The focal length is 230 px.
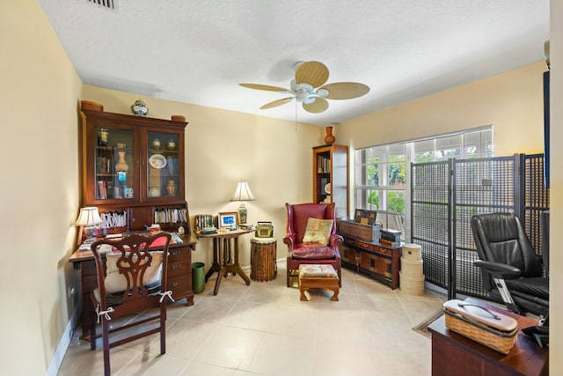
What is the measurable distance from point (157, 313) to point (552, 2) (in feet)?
11.7

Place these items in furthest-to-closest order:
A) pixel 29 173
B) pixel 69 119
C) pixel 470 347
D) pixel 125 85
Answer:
pixel 125 85
pixel 69 119
pixel 29 173
pixel 470 347

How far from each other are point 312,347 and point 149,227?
224cm

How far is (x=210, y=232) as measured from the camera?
307 centimetres

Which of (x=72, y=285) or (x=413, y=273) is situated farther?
(x=413, y=273)

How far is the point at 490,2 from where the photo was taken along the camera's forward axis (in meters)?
1.50

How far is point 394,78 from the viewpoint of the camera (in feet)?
8.58

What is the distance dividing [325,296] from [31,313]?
2622 millimetres

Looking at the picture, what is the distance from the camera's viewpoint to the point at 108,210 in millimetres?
2713

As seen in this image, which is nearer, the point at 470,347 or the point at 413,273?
the point at 470,347

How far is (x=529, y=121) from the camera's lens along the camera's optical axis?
2.31 metres

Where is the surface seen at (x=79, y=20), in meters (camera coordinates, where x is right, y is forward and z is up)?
(-1.47, 1.69, 1.22)

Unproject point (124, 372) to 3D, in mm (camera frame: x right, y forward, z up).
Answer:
(-1177, 1743, -1378)

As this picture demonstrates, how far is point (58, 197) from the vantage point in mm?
1907

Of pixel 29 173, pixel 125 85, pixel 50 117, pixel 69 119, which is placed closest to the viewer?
pixel 29 173

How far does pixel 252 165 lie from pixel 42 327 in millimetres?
2929

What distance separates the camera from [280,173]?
421cm

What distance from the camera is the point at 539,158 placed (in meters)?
2.15

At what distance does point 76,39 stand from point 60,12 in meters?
0.32

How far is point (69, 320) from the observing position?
2.12m

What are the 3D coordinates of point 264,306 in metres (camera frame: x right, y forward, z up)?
(-0.20, 2.67, -1.36)

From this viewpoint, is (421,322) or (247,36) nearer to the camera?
(247,36)

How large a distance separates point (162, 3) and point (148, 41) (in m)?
0.52
